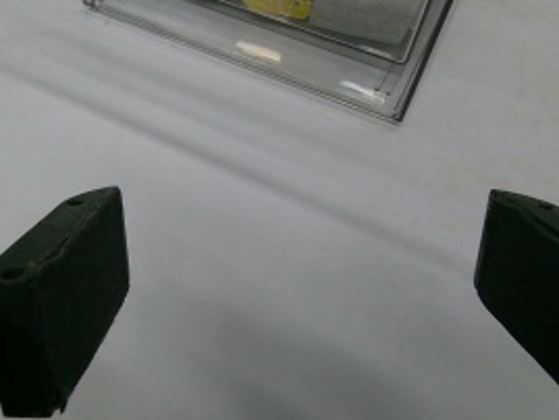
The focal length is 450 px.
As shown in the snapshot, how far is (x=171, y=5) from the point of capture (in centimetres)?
21.0

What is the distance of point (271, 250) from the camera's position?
147mm

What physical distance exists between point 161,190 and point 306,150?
0.181 feet

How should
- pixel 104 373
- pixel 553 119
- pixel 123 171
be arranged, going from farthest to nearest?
pixel 553 119 > pixel 123 171 > pixel 104 373

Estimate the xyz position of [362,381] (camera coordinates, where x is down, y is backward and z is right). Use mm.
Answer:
(48, -127, 23)

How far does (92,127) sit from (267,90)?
2.78 inches

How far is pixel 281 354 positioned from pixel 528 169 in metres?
0.115

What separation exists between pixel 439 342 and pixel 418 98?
0.327 ft

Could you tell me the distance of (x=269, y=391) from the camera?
12.4 cm

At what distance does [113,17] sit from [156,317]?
5.79 inches

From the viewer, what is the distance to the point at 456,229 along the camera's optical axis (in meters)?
0.155

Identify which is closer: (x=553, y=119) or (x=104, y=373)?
(x=104, y=373)

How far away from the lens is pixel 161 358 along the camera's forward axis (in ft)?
0.415

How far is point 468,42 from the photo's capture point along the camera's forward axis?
0.208 metres

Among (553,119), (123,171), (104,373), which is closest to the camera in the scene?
(104,373)

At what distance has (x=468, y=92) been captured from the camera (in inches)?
7.48

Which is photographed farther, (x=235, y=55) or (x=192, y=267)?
(x=235, y=55)

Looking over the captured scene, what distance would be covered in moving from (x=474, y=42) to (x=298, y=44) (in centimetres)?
8.2

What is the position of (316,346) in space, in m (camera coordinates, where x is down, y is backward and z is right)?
(0.039, -0.131, 0.011)

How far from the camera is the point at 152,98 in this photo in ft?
0.589

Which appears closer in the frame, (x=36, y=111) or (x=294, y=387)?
(x=294, y=387)

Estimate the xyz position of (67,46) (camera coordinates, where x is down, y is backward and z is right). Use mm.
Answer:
(-72, -193, -93)

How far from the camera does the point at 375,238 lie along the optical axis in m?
0.151
